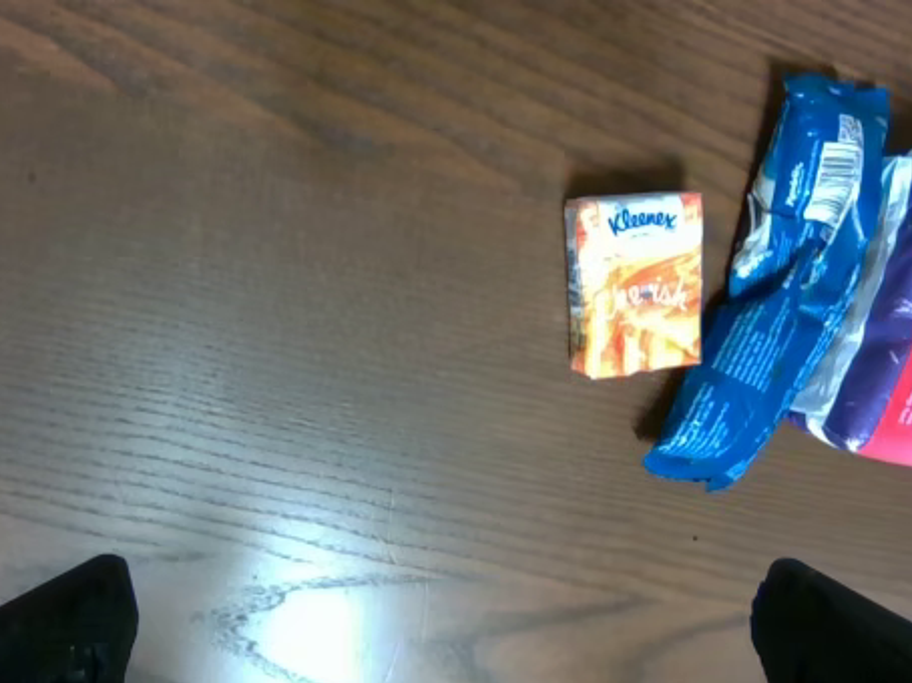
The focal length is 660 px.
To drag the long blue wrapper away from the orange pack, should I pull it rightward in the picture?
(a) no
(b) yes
b
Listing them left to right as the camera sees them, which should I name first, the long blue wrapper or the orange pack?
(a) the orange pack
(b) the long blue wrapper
a
